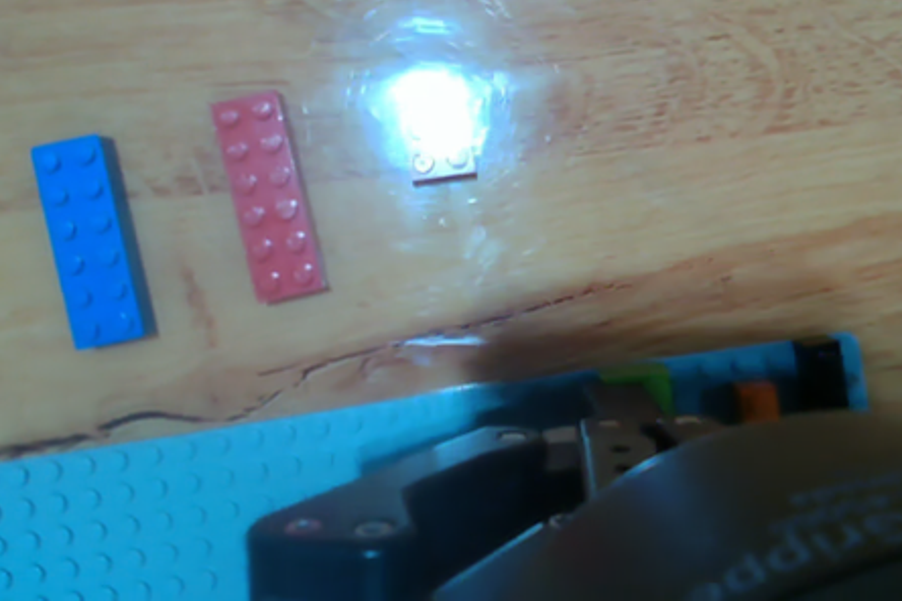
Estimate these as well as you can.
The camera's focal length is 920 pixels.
1. How far apart, point to point, are the wooden counter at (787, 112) and the red brick at (269, 197)? Round it.
13 centimetres
2. how long is the blue brick at (86, 244) actually, not in the image
Round it.
5 centimetres
